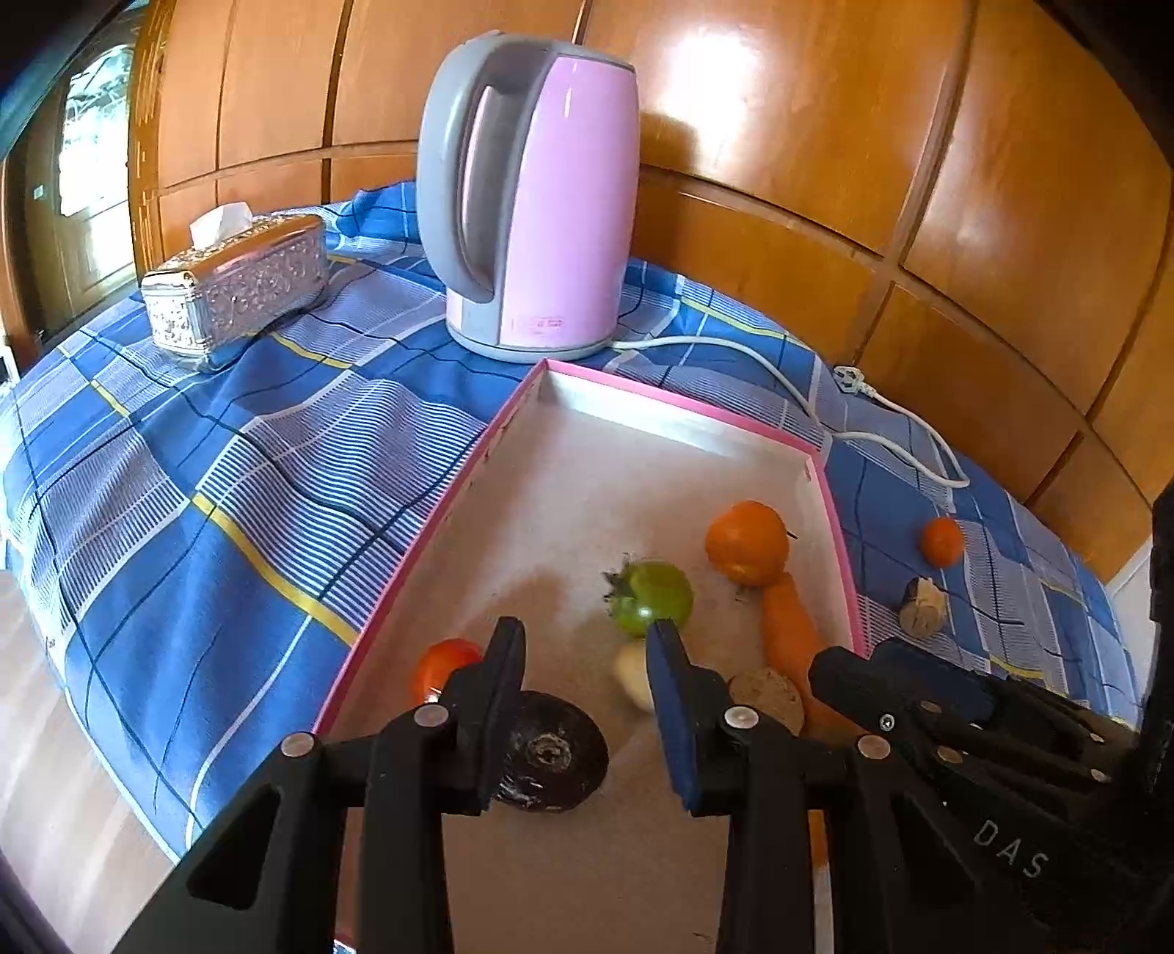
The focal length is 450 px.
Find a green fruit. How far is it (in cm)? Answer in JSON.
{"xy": [650, 591], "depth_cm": 16.5}
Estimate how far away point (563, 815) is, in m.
0.127
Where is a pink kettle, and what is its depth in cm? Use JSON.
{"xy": [527, 164], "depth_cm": 21.5}
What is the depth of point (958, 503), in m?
0.327
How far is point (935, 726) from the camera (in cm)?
7.6
